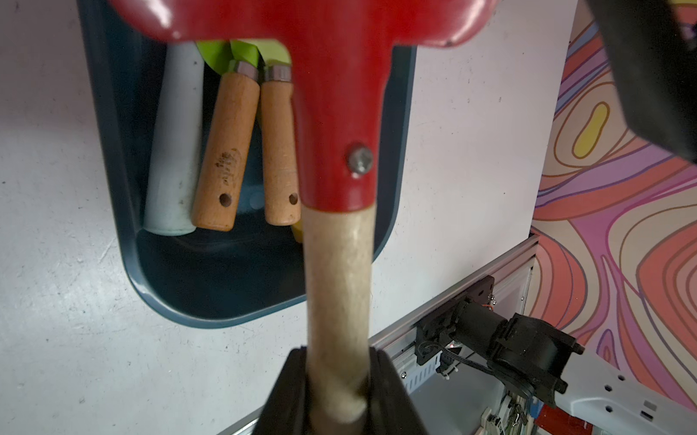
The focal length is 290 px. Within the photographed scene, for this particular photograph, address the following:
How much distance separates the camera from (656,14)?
0.203ft

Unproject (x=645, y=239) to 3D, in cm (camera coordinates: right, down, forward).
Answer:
(50.4, 3.4, 51.9)

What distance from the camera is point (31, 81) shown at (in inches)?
4.83

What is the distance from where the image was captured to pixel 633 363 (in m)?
0.57

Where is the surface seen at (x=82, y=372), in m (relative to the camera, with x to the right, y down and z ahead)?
(-0.160, 0.087, 0.169)

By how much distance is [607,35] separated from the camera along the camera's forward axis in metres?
0.07

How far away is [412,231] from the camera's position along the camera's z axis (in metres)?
0.35

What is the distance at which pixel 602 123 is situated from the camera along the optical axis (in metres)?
0.53

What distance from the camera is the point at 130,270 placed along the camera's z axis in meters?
0.12

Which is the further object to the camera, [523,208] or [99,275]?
[523,208]

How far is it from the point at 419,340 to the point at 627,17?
0.41 metres

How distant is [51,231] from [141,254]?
6.5cm

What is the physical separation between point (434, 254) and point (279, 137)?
0.29 metres

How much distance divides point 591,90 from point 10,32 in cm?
72.7

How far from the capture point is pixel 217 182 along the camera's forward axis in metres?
0.14

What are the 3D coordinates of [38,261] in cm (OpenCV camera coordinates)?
(-16.1, 2.1, 14.2)

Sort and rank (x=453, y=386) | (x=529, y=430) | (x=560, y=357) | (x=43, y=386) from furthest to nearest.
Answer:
(x=529, y=430) > (x=453, y=386) > (x=560, y=357) > (x=43, y=386)

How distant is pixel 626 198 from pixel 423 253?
425 millimetres

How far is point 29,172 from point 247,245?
0.12 m

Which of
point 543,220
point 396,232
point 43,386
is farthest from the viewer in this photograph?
point 543,220

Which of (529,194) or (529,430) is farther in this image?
(529,430)

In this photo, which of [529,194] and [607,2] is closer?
[607,2]

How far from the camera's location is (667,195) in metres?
0.49
